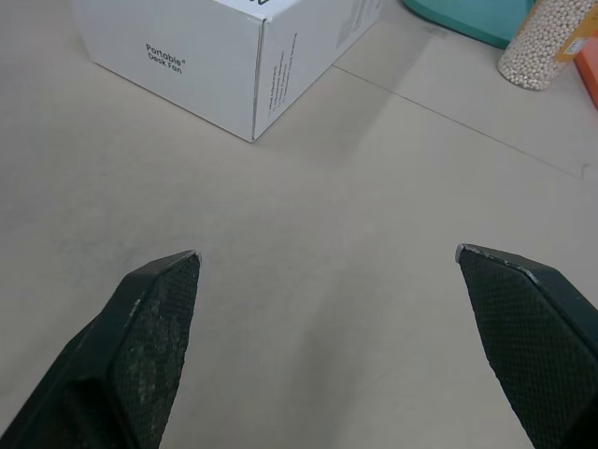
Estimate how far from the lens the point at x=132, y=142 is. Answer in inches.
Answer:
Approximately 9 inches.
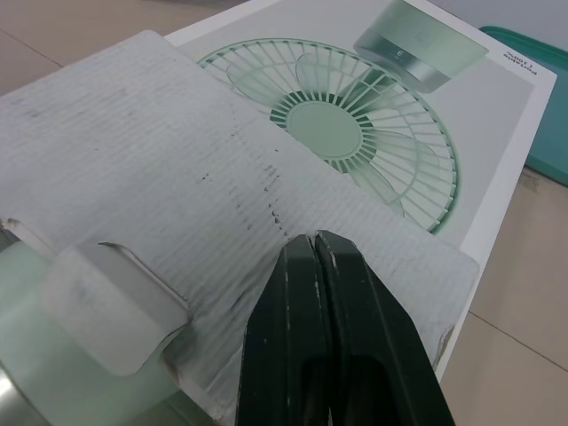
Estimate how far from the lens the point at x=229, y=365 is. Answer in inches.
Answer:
Approximately 3 inches.
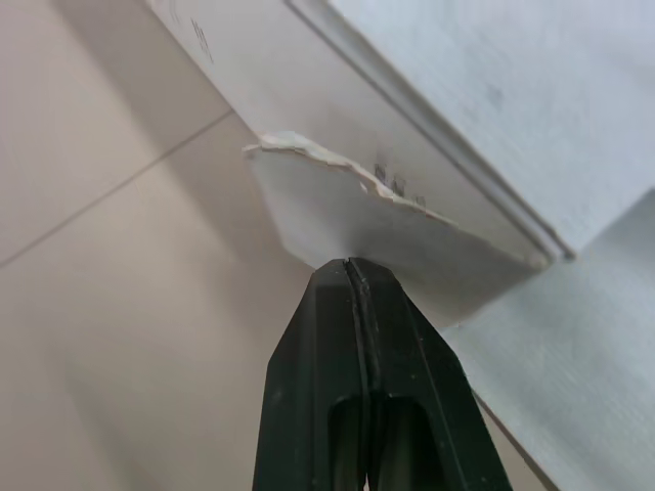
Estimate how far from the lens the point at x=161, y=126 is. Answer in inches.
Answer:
Approximately 7 inches.
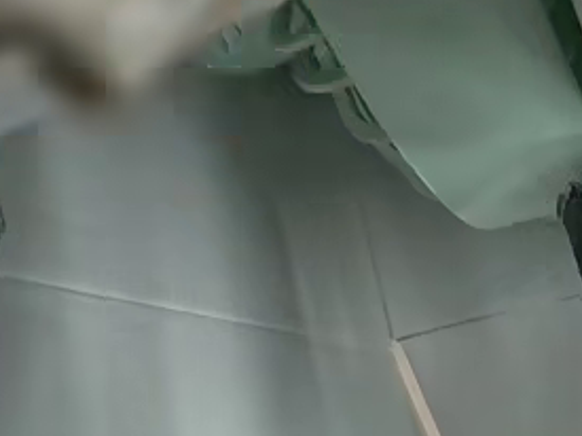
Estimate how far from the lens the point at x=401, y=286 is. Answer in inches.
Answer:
Approximately 8 inches.
